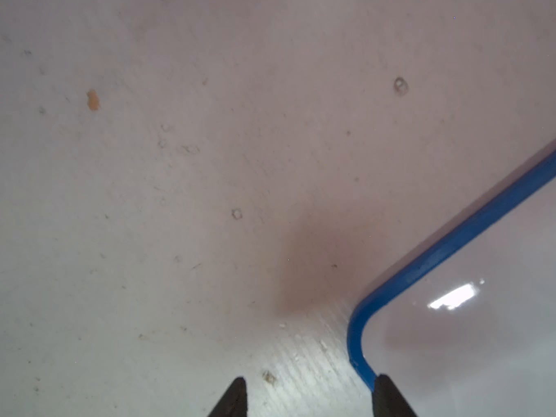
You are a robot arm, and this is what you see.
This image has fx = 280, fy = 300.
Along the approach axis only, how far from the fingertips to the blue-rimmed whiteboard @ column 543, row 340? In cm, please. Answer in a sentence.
The axial distance from the jaws to the blue-rimmed whiteboard @ column 543, row 340 is 1.7 centimetres.
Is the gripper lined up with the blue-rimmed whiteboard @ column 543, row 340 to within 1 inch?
no
